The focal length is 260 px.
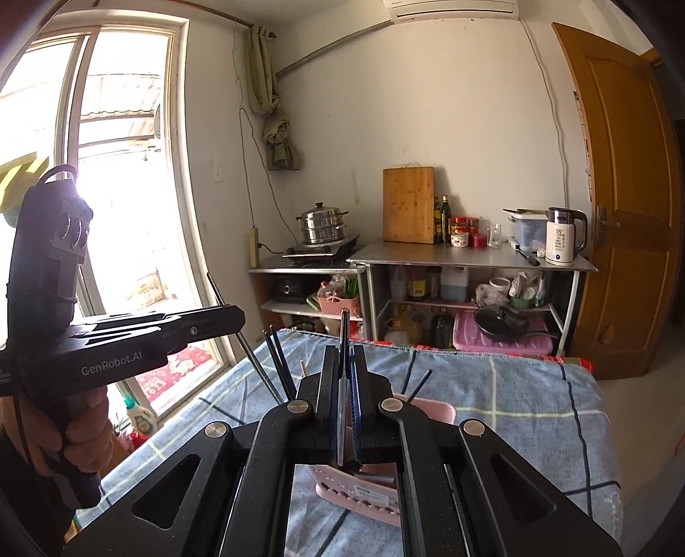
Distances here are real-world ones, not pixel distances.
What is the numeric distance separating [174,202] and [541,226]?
1848 millimetres

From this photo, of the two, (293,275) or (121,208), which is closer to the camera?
(293,275)

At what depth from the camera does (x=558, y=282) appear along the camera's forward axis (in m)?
1.078

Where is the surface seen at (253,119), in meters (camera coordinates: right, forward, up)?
(-0.554, 1.362, 1.070)

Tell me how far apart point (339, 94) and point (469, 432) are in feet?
5.969

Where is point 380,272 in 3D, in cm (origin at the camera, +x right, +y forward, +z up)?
(21.3, 140.1, 8.1)

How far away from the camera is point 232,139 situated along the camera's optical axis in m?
1.262

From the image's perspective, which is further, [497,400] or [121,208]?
[121,208]

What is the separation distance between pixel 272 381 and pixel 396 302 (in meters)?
1.139

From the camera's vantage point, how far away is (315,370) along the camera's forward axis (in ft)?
1.742

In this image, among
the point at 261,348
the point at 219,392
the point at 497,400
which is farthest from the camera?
the point at 261,348

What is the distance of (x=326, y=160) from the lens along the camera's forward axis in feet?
5.148

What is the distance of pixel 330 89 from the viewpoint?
53.64 inches

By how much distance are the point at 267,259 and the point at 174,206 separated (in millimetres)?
669

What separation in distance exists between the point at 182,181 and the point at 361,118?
110.3 centimetres

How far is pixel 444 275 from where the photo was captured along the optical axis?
1.383 metres

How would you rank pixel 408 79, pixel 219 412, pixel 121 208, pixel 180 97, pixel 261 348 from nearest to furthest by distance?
pixel 219 412, pixel 261 348, pixel 180 97, pixel 408 79, pixel 121 208

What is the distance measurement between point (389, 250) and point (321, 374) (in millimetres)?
1303

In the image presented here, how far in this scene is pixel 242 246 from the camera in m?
1.448

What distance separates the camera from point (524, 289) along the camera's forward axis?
1.187m

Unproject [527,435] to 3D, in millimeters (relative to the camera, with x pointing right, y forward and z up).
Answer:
(279, 274, -222)

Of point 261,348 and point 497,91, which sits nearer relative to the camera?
point 261,348

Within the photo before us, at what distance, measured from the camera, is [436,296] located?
1.460 meters
